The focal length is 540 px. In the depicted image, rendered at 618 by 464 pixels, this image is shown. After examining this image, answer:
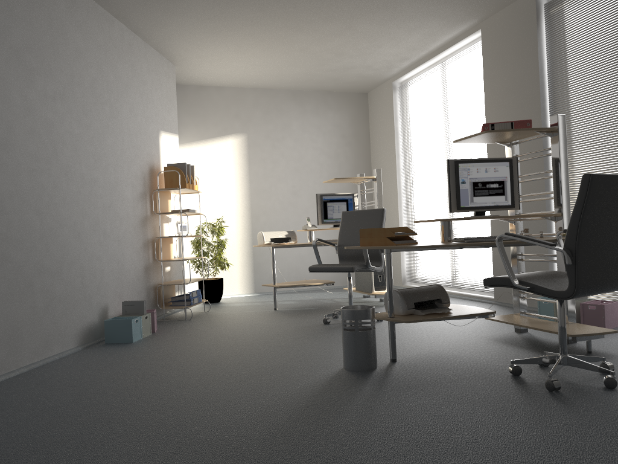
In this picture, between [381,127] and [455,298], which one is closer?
[455,298]

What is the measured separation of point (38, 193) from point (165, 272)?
90.3 inches

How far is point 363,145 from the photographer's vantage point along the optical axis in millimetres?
8304

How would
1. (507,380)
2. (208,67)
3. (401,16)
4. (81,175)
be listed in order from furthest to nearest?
(208,67), (401,16), (81,175), (507,380)

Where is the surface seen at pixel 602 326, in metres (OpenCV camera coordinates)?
(2.22, 0.71, 4.05)

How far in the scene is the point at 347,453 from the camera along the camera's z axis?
2007 mm

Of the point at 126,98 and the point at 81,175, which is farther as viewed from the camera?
the point at 126,98

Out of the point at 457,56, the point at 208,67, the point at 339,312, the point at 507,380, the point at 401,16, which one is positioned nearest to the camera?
the point at 507,380

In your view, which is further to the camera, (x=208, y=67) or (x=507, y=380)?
(x=208, y=67)

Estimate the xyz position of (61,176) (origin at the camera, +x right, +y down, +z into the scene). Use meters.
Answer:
(-1.92, -0.43, 4.14)

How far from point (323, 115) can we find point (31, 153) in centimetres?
497

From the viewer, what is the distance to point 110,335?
4.47 meters

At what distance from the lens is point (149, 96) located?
19.2 feet

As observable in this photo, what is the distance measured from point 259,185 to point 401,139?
213 centimetres

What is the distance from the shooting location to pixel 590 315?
4.12 meters

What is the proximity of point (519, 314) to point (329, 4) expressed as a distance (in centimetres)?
327

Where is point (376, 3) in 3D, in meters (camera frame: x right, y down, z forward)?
(0.65, -2.17, 5.08)

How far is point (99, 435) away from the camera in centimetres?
232

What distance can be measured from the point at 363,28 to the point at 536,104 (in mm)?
1952

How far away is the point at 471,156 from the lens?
6.09 meters

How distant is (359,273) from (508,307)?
170 centimetres

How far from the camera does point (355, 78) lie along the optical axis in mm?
7546

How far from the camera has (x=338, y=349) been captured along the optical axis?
3.81 meters
